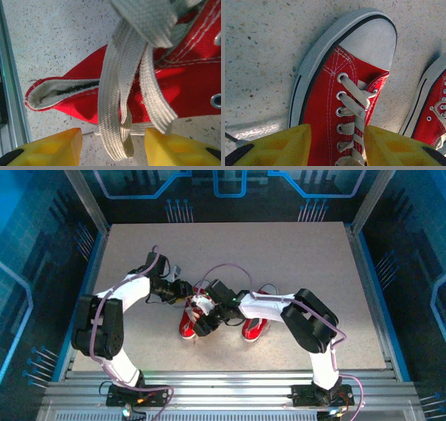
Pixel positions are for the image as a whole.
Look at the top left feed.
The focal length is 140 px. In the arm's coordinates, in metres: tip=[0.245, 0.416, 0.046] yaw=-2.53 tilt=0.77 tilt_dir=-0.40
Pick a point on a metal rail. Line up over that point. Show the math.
Metal rail: at (10, 103)
Going straight down, the gripper lands at: (112, 134)
Gap right in the image ≈ -0.210 m
Gap up in the image ≈ 0.025 m
Image right, in the arm's axes = (cos(yaw), sin(yaw)) = (cos(-2.53), sin(-2.53)) = (-0.819, -0.574)
Image up, in the arm's axes = (-sin(yaw), cos(yaw)) = (0.574, -0.819)
Move = gap right · image right + gap up · image up = -0.210 · (-0.819, -0.574) + 0.025 · (0.574, -0.819) = (0.186, 0.100) m
Target = tip + move = (0.245, 0.416) + (0.186, 0.100) = (0.431, 0.516) m
Distance to move = √(0.186² + 0.100²) = 0.211 m
Lined up before moving (within 0.02 m)? 0.211 ≥ 0.02, so no
